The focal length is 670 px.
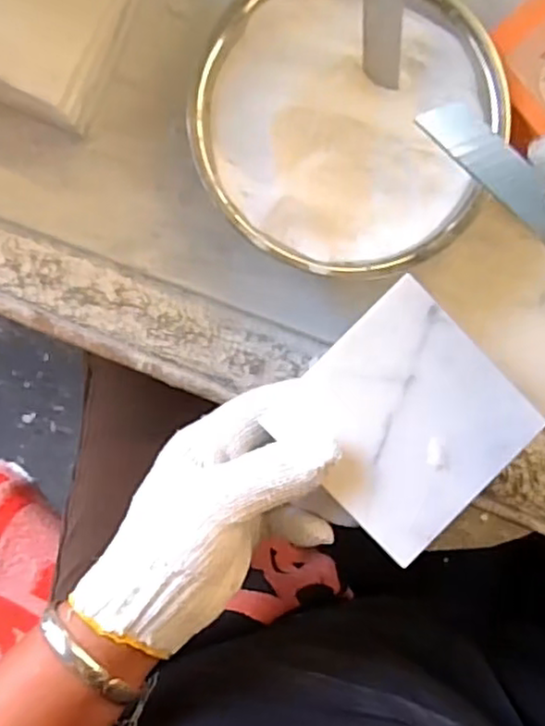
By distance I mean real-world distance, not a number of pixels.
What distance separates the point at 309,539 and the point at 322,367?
3.35 inches

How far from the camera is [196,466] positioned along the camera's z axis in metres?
0.312

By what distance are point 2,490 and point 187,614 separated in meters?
0.290

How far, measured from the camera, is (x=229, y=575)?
0.310 meters

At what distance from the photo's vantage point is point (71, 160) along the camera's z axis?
1.220 feet

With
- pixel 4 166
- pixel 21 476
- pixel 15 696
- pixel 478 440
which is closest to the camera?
pixel 15 696

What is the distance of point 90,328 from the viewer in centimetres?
37.8

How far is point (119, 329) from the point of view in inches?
14.85

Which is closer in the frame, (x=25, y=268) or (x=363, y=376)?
(x=363, y=376)

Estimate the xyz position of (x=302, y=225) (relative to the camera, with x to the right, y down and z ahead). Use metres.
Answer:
(0.014, -0.065, 0.336)

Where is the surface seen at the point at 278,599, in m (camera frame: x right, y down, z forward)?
(0.004, 0.151, 0.409)

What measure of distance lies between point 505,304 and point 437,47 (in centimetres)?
13.3

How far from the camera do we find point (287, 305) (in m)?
0.375

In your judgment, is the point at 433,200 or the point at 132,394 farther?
the point at 132,394

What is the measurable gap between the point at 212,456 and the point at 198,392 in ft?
0.242

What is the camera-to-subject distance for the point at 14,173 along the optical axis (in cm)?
37.0

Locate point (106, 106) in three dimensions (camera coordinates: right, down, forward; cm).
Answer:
(-8.6, -13.1, 36.9)

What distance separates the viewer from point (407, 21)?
1.153 feet

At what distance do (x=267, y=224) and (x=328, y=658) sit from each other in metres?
0.267

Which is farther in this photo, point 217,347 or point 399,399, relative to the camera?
point 217,347

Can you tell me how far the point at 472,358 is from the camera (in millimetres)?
323

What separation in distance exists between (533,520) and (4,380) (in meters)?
1.010

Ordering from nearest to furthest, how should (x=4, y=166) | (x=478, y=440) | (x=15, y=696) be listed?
1. (x=15, y=696)
2. (x=478, y=440)
3. (x=4, y=166)
